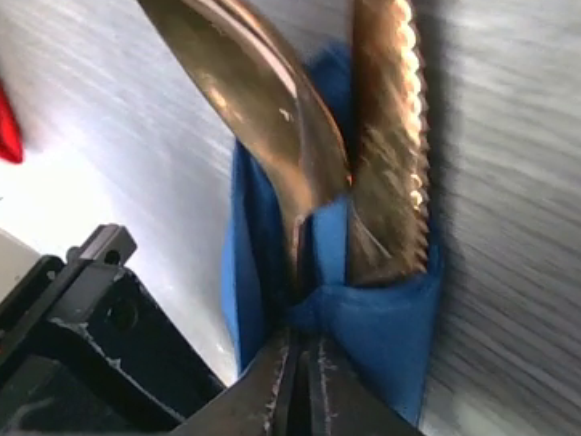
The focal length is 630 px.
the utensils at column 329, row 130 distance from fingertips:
2.7 in
